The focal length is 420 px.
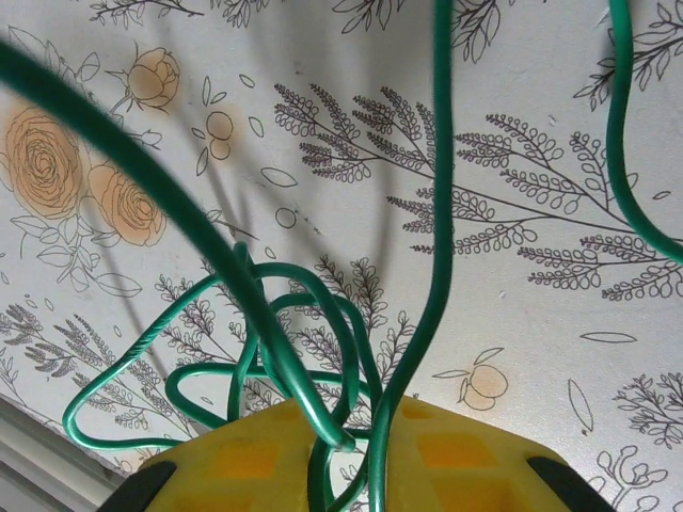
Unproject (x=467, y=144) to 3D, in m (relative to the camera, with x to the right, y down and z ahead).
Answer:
(0.029, -0.026, 0.096)

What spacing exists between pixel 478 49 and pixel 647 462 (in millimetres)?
104

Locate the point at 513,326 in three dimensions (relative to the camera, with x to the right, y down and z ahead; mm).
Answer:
(41, 17, 102)

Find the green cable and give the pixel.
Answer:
(438, 214)

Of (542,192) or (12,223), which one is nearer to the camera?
(542,192)

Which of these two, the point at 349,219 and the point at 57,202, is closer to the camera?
the point at 349,219

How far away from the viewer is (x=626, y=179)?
0.087 metres

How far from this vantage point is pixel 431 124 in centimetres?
9.8

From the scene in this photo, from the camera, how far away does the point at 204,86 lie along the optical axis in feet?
0.381

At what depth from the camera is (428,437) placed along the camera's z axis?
0.231 feet

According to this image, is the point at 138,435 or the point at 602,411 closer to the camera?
the point at 602,411

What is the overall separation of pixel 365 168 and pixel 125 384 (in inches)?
4.80

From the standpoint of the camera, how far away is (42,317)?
0.532 feet

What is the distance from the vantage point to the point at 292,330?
12.4 cm

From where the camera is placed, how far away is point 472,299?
104mm

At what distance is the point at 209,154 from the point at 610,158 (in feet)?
0.332

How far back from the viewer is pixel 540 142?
0.091m
